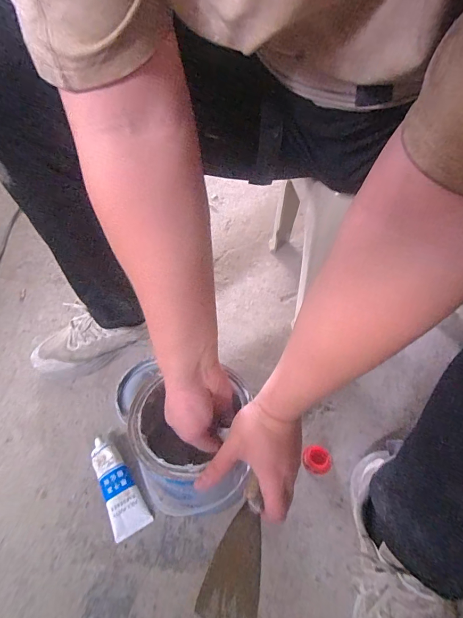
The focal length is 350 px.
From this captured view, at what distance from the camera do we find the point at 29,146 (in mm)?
353

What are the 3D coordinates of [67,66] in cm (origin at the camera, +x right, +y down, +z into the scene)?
(-10.9, -16.1, 23.0)

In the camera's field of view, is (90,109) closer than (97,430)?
Yes

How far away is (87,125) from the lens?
0.265 metres

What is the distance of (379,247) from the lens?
21.0cm

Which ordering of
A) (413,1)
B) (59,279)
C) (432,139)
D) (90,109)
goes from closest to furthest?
(432,139) < (413,1) < (90,109) < (59,279)

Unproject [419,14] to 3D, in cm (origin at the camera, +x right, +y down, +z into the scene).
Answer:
(10.8, -16.9, 19.9)

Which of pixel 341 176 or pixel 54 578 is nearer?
pixel 341 176

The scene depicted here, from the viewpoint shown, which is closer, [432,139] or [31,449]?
[432,139]

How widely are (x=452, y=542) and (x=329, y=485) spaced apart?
0.225 m

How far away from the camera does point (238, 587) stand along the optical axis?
1.065 feet

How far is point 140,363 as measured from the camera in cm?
66.2

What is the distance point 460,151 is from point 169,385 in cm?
31.9

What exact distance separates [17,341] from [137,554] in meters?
0.504

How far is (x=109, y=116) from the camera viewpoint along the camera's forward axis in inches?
10.13

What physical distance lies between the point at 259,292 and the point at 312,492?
0.410 metres

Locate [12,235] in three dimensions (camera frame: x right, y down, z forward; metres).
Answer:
(-0.635, -0.214, 1.003)

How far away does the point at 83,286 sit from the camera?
0.524m

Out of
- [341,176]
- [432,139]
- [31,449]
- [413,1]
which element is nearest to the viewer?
[432,139]

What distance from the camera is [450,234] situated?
17.9 centimetres

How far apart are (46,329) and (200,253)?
0.575 m

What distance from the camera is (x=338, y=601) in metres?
0.417

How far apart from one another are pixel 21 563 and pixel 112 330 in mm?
344
